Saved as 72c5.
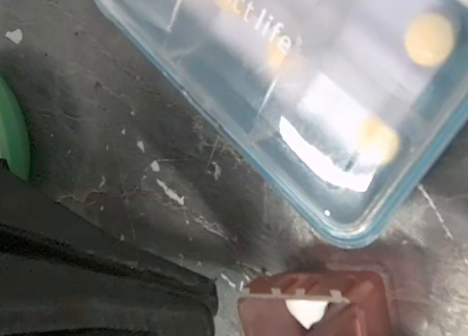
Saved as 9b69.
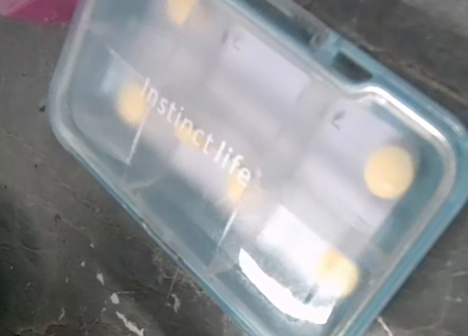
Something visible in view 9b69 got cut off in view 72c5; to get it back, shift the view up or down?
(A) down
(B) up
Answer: B
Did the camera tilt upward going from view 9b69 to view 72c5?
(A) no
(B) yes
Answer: A
